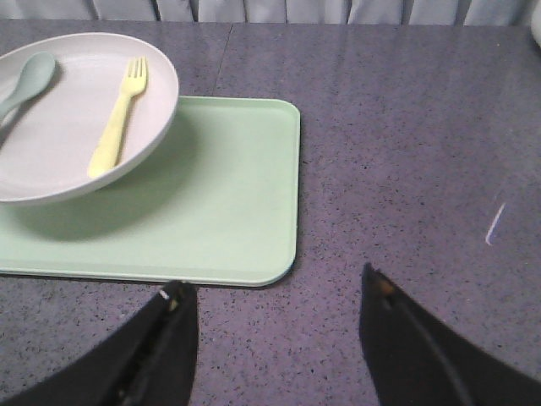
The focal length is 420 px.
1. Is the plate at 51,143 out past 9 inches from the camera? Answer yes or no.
yes
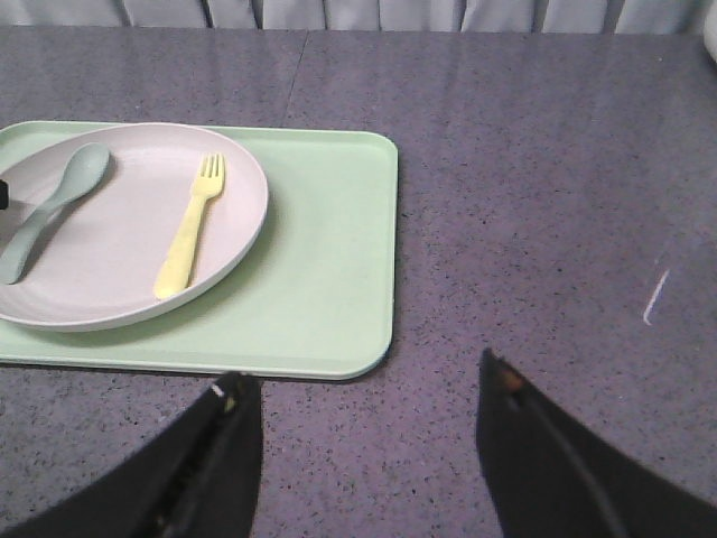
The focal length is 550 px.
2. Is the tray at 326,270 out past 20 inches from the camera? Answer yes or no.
no
